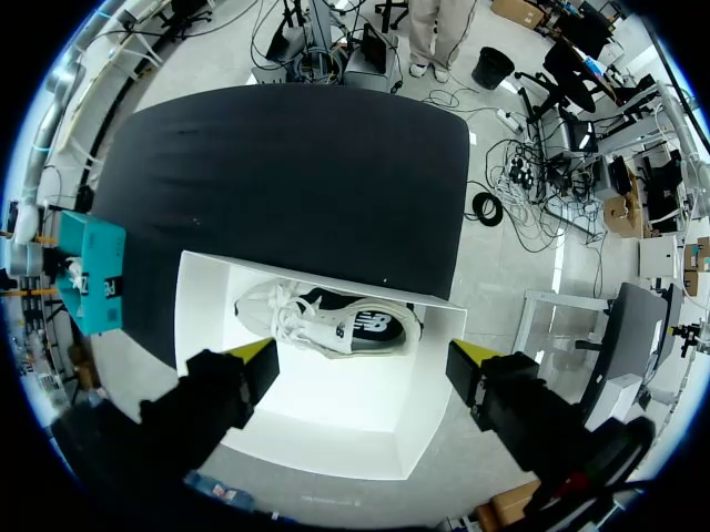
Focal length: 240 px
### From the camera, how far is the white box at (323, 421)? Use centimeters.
38.2

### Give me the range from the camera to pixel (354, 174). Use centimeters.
39.7

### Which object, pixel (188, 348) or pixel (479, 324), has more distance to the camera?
pixel (479, 324)

